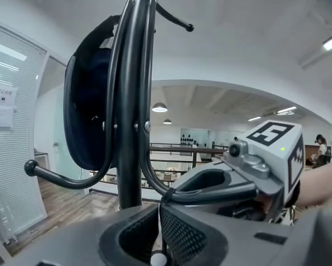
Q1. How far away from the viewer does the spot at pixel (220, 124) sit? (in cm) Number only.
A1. 523.1

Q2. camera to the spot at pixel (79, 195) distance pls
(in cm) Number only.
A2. 140.8

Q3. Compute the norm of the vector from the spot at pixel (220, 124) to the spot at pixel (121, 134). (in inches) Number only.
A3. 231.8

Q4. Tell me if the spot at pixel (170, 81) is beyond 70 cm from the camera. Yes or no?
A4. yes

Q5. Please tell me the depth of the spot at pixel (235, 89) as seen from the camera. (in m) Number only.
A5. 1.751

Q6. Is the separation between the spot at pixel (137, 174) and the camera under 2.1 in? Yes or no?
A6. no

